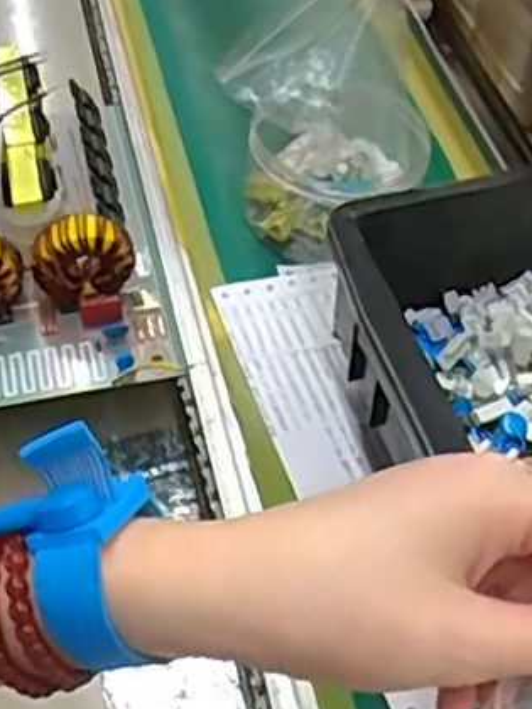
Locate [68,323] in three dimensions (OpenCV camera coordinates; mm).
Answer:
(-105, -17, 515)

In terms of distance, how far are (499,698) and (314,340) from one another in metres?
0.27

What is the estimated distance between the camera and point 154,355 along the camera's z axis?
50.8 centimetres

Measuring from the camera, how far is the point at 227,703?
1.587 feet

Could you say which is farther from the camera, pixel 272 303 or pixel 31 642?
pixel 272 303

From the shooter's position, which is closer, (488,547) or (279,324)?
(488,547)

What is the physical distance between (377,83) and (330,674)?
37.8 centimetres

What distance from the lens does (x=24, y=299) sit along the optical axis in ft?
1.71

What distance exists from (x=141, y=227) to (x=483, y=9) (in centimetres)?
39.3

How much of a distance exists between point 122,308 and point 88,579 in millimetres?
291

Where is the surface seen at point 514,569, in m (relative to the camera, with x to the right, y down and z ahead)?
(0.072, 0.062, 0.283)

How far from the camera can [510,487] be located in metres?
0.24

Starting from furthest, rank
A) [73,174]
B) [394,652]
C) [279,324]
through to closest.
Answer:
[73,174], [279,324], [394,652]

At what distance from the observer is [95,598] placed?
0.24m

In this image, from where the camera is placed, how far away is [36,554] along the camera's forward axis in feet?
0.81

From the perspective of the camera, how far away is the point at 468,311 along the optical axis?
46.2 centimetres

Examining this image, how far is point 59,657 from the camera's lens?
0.25m

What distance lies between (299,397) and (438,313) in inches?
3.09

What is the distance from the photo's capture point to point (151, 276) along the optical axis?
53.7 centimetres

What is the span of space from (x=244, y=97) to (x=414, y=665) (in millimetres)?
347

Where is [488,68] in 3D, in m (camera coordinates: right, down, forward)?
(0.181, -0.233, 0.807)

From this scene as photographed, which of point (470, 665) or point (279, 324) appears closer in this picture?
point (470, 665)

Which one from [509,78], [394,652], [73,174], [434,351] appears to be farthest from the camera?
[509,78]
